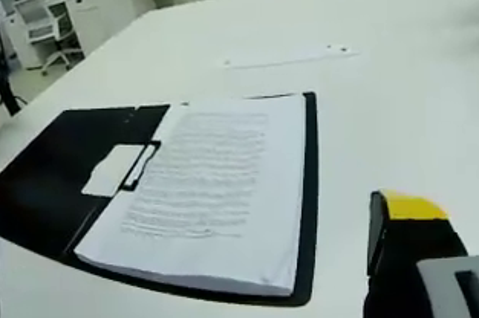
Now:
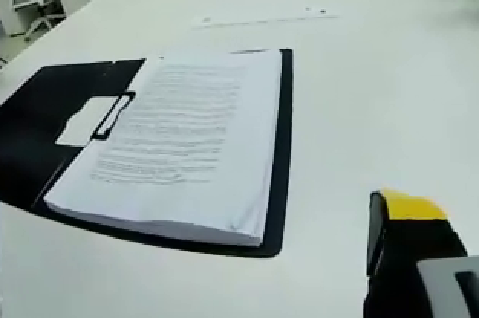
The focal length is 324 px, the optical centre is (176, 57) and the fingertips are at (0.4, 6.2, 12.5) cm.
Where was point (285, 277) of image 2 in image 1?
out of view
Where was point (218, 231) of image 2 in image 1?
[250, 284]
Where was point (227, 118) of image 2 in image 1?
[254, 168]
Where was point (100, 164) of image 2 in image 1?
[129, 216]
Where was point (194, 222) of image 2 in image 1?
[226, 276]
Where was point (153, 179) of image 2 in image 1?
[184, 233]
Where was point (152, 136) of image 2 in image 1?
[180, 188]
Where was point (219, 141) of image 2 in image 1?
[248, 193]
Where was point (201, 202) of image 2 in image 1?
[233, 256]
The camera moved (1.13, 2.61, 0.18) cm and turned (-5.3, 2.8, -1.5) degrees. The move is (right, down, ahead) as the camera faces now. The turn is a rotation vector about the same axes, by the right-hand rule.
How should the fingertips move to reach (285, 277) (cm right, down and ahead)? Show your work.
Match in image 1: out of view, so can't triangulate
Depth: about 18.2 cm
Right of the camera: about 7.8 cm
Down from the camera: about 15.7 cm
Offset = (right, down, depth) - fingertips = (7.8, 15.7, 18.2) - (0.4, 6.2, 12.5) = (7.4, 9.5, 5.7) cm
Would the fingertips close on that exact spot? no
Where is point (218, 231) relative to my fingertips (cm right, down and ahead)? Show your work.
Match in image 1: (250, 284)
Lens distortion: too large to triangulate
Depth: about 22.3 cm
Right of the camera: about 3.2 cm
Down from the camera: about 13.5 cm
Offset = (right, down, depth) - fingertips = (3.2, 13.5, 22.3) - (0.4, 6.2, 12.5) = (2.8, 7.3, 9.8) cm
Would the fingertips close on that exact spot? no
